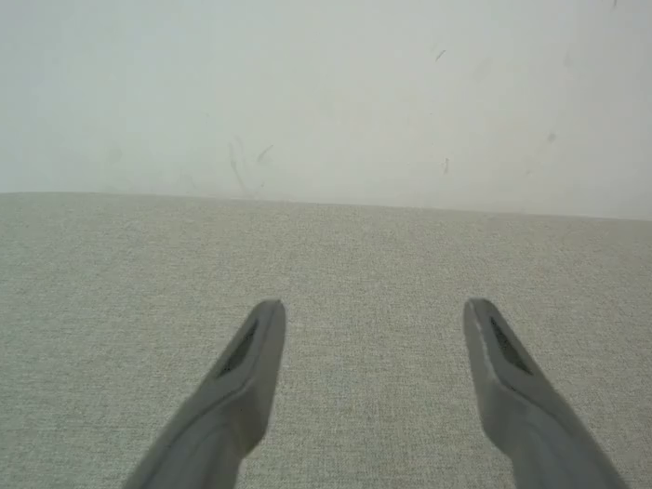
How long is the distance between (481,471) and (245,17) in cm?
48.7

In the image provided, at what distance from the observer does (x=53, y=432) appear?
0.750 ft

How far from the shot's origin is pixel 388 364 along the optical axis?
25.3 centimetres

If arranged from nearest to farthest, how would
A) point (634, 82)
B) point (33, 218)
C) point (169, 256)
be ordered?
point (169, 256) < point (33, 218) < point (634, 82)

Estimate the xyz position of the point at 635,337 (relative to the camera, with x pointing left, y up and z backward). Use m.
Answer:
(-0.195, -0.059, -0.266)

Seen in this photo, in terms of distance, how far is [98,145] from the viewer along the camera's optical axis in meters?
0.608

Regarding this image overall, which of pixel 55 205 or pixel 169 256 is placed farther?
pixel 55 205

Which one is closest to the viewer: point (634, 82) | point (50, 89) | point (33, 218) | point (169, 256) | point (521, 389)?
point (521, 389)

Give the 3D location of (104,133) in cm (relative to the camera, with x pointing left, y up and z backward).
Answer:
(26.7, 13.6, -59.8)

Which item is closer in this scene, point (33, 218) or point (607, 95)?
point (33, 218)

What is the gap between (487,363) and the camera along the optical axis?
80 mm

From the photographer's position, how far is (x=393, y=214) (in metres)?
0.431

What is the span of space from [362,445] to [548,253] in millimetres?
238

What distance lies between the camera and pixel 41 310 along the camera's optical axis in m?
0.307

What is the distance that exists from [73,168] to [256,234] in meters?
0.364

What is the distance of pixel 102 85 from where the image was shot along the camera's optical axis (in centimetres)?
56.4

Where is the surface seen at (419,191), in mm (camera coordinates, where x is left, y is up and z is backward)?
(-123, 71, -601)

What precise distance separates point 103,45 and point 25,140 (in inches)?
6.78

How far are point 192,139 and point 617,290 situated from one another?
49.5 cm

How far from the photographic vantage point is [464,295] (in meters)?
0.308

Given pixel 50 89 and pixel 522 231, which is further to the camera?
pixel 50 89

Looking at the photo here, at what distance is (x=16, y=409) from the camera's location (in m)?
0.241

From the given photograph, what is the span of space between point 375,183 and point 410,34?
0.608ft
